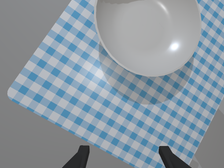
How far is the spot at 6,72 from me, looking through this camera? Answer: Looks like 20cm.
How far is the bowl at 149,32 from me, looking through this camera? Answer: Looks like 24cm.
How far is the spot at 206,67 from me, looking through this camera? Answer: Looks like 27cm.
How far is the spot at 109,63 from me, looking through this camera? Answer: Looks like 23cm.
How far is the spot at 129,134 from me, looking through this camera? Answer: Looks like 23cm.
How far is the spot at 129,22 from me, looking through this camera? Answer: Looks like 23cm.
